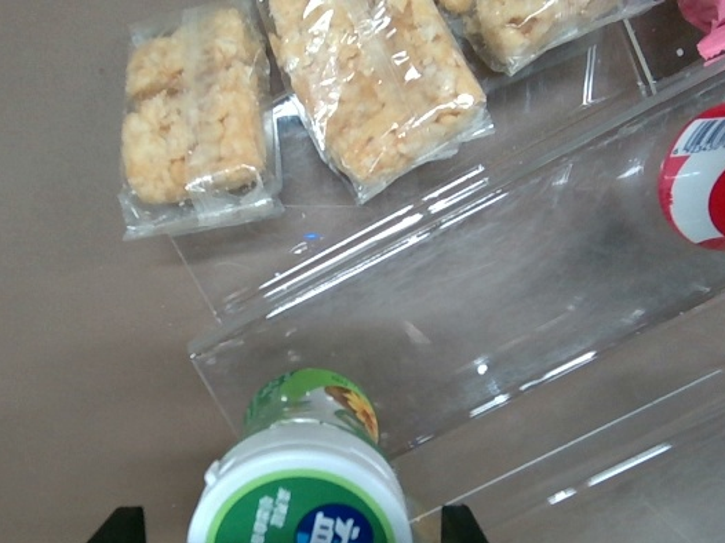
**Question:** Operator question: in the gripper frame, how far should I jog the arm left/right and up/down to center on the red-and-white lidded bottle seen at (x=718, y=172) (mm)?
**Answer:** You'd move 129 millimeters to the right and 101 millimeters up.

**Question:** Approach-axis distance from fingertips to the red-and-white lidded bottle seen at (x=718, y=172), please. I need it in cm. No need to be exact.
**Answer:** Approximately 2 centimeters.

